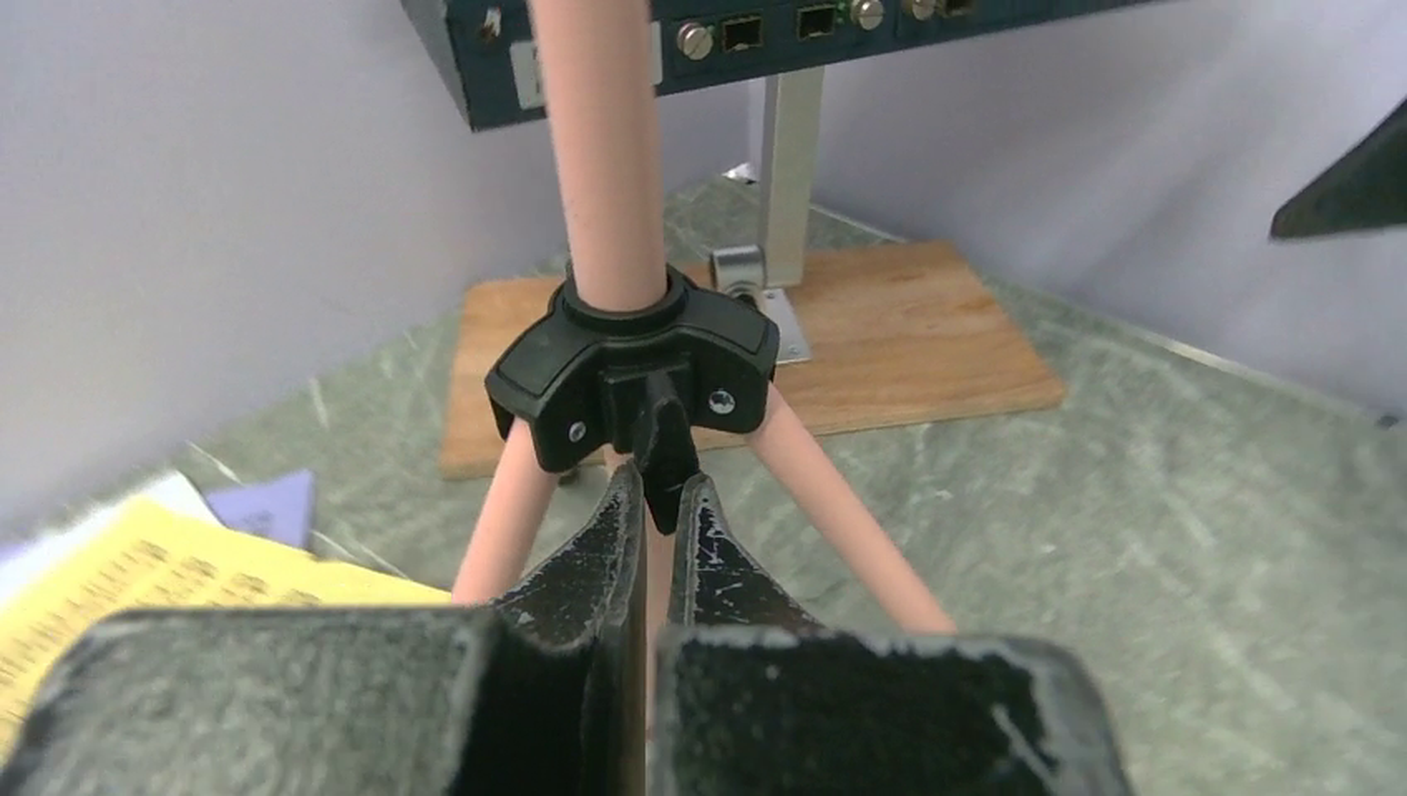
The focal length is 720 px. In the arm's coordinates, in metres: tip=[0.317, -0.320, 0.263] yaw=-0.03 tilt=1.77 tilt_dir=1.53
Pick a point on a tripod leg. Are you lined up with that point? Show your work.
Tripod leg: pixel (520, 488)
Going straight down, the gripper lands at: (672, 486)
Offset right in the image ≈ -0.030 m
Offset up in the image ≈ -0.003 m
Image right, in the arm's axes = (cos(yaw), sin(yaw)) = (cos(-0.03), sin(-0.03)) = (1.000, -0.030)
Image up, in the arm's axes = (-sin(yaw), cos(yaw)) = (0.030, 1.000)
Move = offset right × image right + offset up × image up = -0.030 × (1.000, -0.030) + (-0.003) × (0.030, 1.000) = (-0.030, -0.002) m
Goal = tip + move = (0.317, -0.320) + (-0.030, -0.002) = (0.287, -0.322) m
Length of the move = √((-0.030)² + (-0.002)²) = 0.030 m
Lined up (within 0.02 m)? 0.030 ≥ 0.02, so no
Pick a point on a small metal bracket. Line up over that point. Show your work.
Small metal bracket: pixel (740, 261)
Going straight down, the gripper lands at: (672, 486)
Offset right in the image ≈ 0.025 m
Offset up in the image ≈ 0.363 m
Image right, in the arm's axes = (cos(yaw), sin(yaw)) = (cos(-0.03), sin(-0.03)) = (1.000, -0.030)
Image up, in the arm's axes = (-sin(yaw), cos(yaw)) = (0.030, 1.000)
Move = offset right × image right + offset up × image up = 0.025 × (1.000, -0.030) + 0.363 × (0.030, 1.000) = (0.036, 0.362) m
Goal = tip + move = (0.317, -0.320) + (0.036, 0.362) = (0.353, 0.042) m
Length of the move = √(0.036² + 0.362²) = 0.364 m
Lined up before moving (within 0.02 m)? 0.364 ≥ 0.02, so no
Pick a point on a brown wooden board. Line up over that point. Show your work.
Brown wooden board: pixel (925, 357)
Going straight down, the gripper lands at: (672, 486)
Offset right in the image ≈ 0.162 m
Offset up in the image ≈ 0.338 m
Image right, in the arm's axes = (cos(yaw), sin(yaw)) = (cos(-0.03), sin(-0.03)) = (1.000, -0.030)
Image up, in the arm's axes = (-sin(yaw), cos(yaw)) = (0.030, 1.000)
Move = offset right × image right + offset up × image up = 0.162 × (1.000, -0.030) + 0.338 × (0.030, 1.000) = (0.172, 0.333) m
Goal = tip + move = (0.317, -0.320) + (0.172, 0.333) = (0.489, 0.013) m
Length of the move = √(0.172² + 0.333²) = 0.375 m
Lined up before moving (within 0.02 m)? 0.375 ≥ 0.02, so no
